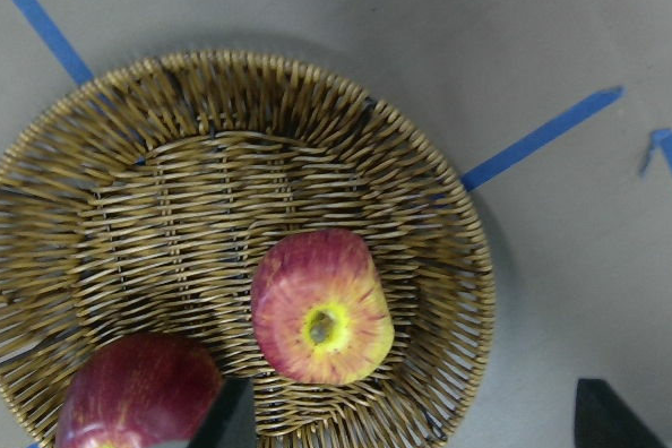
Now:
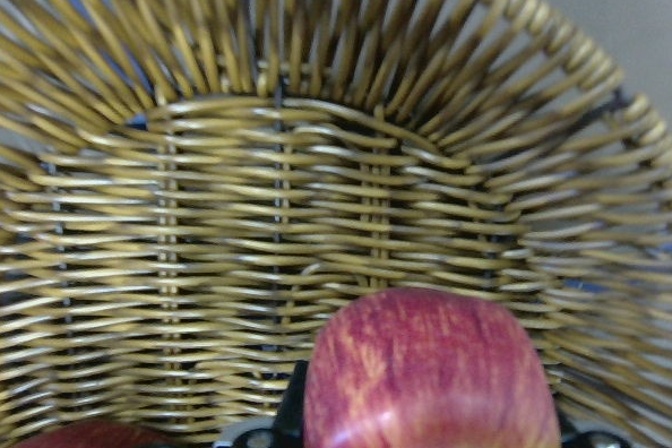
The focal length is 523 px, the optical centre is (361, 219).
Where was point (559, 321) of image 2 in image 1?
[405, 230]
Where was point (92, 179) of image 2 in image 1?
[121, 197]
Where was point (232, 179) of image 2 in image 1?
[198, 182]
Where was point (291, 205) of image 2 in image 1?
[233, 191]
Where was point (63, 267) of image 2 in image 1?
[114, 250]
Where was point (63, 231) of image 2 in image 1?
[111, 229]
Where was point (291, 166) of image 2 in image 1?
[228, 169]
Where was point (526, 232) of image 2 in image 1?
[371, 181]
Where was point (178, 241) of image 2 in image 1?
[174, 223]
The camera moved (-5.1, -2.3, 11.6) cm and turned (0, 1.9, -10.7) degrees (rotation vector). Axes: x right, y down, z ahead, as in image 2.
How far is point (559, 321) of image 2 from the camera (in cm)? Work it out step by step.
Match in image 1: (405, 230)
Lens distortion: small
Without the rotation = (405, 230) rotated by (0, -1.9, 10.7) degrees = (385, 236)
Shift in x = 385 - 559 = -174 px
Pixels from centre = 385 - 361 = 24 px
Depth = (focal length * move right - pixels from centre * move ahead) / shift = (523 * (-5.1) - 24 * 11.6) / (-174) = (-2667.3 - 278.4) / (-174) = -2945.7 / (-174) = 16.9 cm
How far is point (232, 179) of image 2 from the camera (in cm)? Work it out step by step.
Match in image 1: (198, 182)
Lens distortion: small
Without the rotation = (198, 182) rotated by (0, -1.9, 10.7) degrees = (189, 150)
Shift in x = 189 - 232 = -43 px
Pixels from centre = 189 - 361 = -172 px
Depth = (focal length * move right - pixels from centre * move ahead) / shift = (523 * (-5.1) - (-172) * 11.6) / (-43) = (-2667.3 - (-1995.2)) / (-43) = -672.1 / (-43) = 15.6 cm
